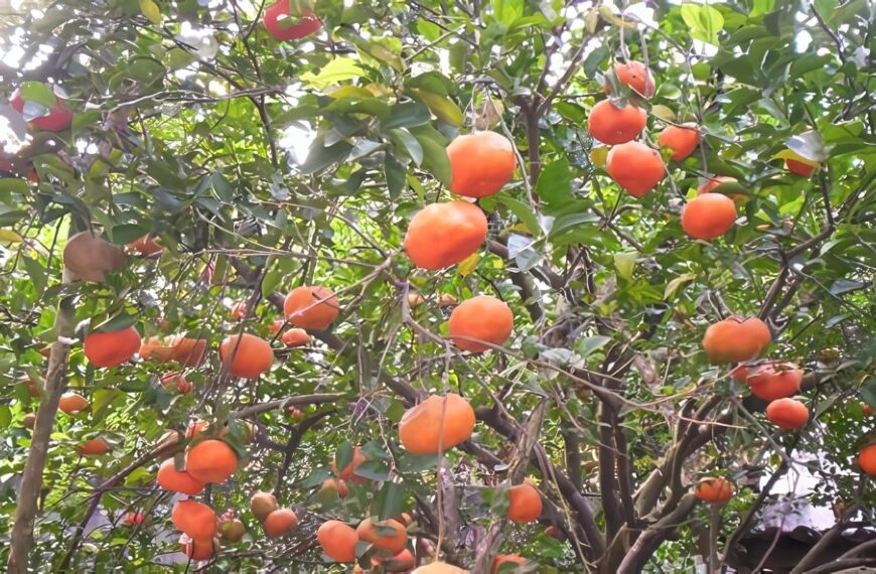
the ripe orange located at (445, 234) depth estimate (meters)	1.07
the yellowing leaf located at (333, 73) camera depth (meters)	1.12
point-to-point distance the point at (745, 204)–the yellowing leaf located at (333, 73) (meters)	0.59
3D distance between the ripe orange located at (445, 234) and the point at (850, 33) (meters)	0.63
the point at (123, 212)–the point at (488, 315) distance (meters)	0.44
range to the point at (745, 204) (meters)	1.46
